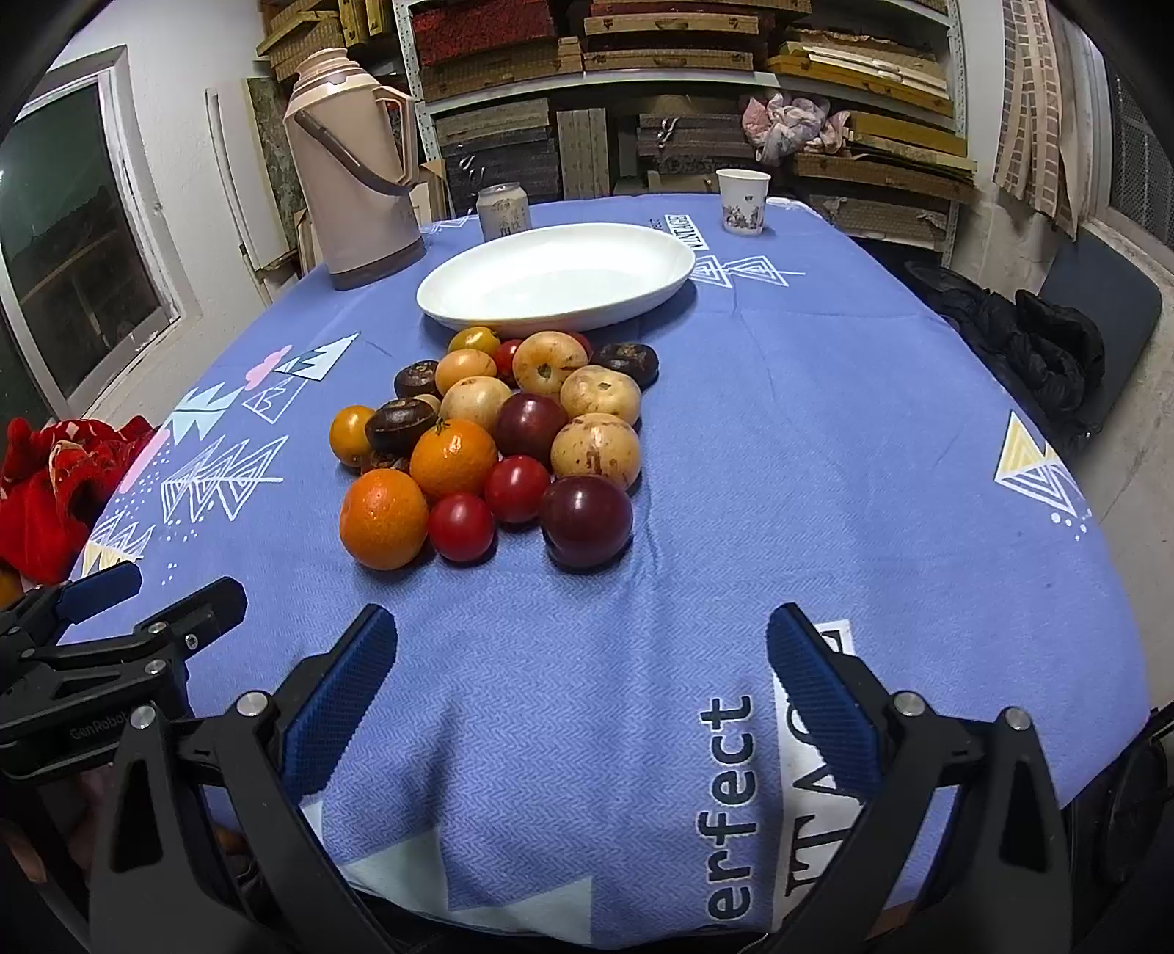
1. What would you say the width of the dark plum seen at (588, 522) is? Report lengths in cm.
Approximately 3.8 cm
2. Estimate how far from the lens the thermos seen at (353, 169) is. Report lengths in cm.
Approximately 42.3 cm
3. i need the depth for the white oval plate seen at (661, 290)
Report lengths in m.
Approximately 0.308 m
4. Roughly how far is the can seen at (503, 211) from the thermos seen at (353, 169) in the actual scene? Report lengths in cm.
Approximately 21.9 cm
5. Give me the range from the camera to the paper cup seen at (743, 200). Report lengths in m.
Approximately 0.464 m
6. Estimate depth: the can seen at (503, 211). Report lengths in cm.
Approximately 47.4 cm
